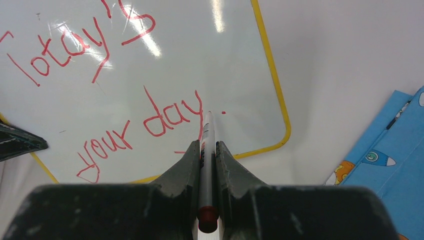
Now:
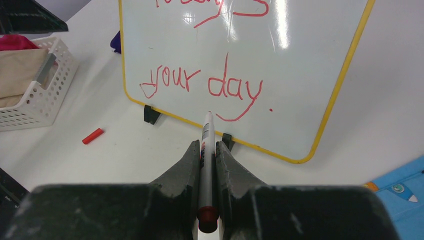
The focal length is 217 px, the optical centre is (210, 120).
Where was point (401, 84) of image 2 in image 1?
[331, 47]
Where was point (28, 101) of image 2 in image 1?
out of view
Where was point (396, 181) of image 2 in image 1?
[367, 149]
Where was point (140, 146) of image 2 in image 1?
hidden
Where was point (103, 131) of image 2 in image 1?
hidden
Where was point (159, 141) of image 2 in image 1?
hidden
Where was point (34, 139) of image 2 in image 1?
out of view
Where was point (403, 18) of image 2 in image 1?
out of view
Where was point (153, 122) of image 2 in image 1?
hidden
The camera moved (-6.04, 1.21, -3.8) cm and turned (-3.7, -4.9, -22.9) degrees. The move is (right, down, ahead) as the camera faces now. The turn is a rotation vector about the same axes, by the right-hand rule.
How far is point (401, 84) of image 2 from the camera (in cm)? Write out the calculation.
Match in image 1: (331, 47)
Lens distortion: small
Corrected for the turn = (331, 47) rotated by (3.7, 4.9, 22.9) degrees = (382, 88)
Disparity in x = 382 - 401 = -19 px
Pixels from centre = 382 - 210 = 172 px
Depth = (focal length * move right - pixels from centre * move ahead) / disparity = (217 * (-6.04) - 172 * (-3.8)) / (-19) = (-1310.68 - (-653.6)) / (-19) = -657.08 / (-19) = 34.6 cm
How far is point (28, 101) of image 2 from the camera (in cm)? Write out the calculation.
Match in image 1: out of view, so can't triangulate
Depth by eye ~ 41.6 cm
